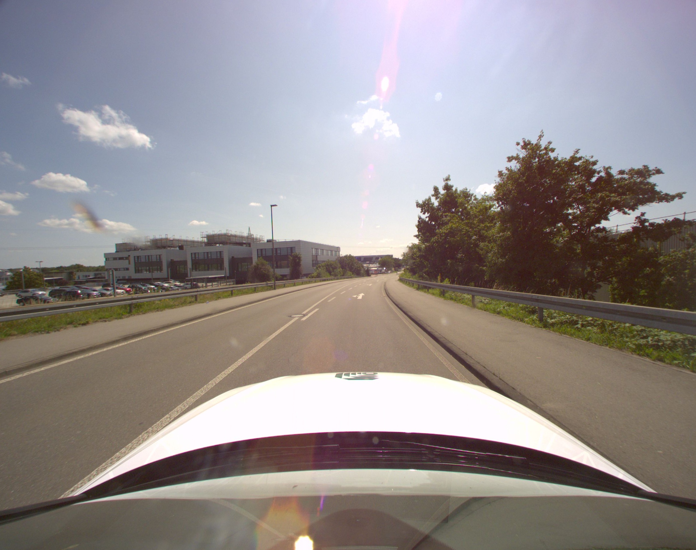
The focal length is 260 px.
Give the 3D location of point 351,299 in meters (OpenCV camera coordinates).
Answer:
(-0.06, 1.53, 15.58)

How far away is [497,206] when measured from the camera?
1168cm

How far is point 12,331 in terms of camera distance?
6386mm

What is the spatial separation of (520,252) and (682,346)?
7.88m

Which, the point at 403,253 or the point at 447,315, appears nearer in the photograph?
the point at 447,315

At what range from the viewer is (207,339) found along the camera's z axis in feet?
20.4

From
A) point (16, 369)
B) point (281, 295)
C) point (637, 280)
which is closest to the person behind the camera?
point (16, 369)

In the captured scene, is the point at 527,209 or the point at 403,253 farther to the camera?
the point at 403,253

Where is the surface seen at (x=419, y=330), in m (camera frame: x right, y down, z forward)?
(1.75, 1.49, 6.84)

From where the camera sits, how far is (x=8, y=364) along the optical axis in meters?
4.26

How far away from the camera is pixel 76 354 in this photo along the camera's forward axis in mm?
5021

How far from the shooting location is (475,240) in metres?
18.8

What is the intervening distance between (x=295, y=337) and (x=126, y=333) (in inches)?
166

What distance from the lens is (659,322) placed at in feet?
12.8

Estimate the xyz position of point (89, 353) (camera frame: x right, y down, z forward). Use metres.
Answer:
(-5.29, 1.58, 5.24)

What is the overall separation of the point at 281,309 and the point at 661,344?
35.6 ft

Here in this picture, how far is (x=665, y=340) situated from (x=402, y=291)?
1564 cm

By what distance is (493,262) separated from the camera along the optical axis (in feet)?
41.3

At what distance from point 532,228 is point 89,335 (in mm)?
15159

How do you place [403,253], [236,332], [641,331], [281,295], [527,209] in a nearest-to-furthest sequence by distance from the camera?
[641,331] < [236,332] < [527,209] < [281,295] < [403,253]

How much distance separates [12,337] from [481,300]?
13873mm

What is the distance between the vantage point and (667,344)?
4.14m
